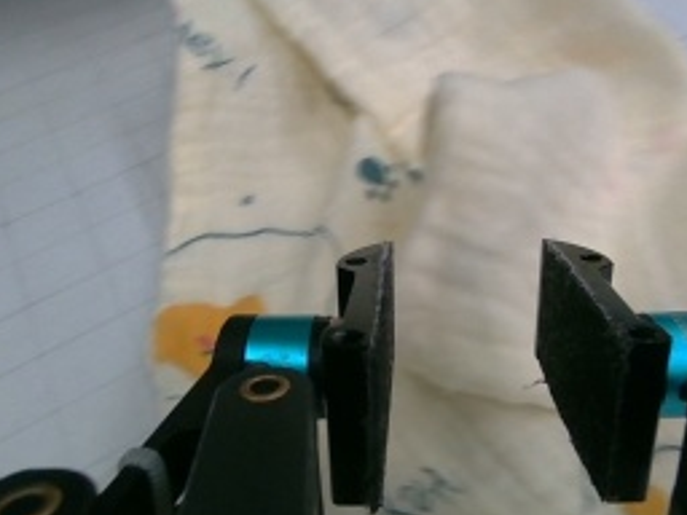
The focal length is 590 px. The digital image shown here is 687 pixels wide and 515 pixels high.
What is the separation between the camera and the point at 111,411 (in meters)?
0.157

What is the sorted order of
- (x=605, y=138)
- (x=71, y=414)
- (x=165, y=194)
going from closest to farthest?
(x=71, y=414), (x=605, y=138), (x=165, y=194)

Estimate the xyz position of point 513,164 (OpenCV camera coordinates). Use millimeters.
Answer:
(51, -28, 171)

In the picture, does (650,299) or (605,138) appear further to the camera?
(605,138)

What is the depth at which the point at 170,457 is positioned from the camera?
0.070 metres

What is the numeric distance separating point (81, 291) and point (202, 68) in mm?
110

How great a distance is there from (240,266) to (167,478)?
114 mm

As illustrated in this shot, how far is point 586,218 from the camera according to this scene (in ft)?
0.544

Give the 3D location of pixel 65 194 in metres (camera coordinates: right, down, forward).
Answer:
(-0.094, -0.022, 0.212)

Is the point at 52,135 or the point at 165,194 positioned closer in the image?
the point at 165,194

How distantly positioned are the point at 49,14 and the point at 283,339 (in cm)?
27.9

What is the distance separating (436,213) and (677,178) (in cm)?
7.9

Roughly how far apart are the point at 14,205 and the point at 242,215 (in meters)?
0.082

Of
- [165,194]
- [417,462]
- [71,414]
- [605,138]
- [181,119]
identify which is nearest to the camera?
[417,462]

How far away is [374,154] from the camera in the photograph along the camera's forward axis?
193 mm

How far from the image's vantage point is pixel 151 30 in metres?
0.270

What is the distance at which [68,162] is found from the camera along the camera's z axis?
0.730ft

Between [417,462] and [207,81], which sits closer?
[417,462]

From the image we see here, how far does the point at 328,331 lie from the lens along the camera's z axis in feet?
0.256

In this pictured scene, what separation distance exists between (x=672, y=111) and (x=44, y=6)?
0.940 ft

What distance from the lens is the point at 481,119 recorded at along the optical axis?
17.6 centimetres

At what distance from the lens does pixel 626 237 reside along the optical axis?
163 mm

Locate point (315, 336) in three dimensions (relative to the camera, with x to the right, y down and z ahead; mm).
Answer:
(-4, 11, 80)
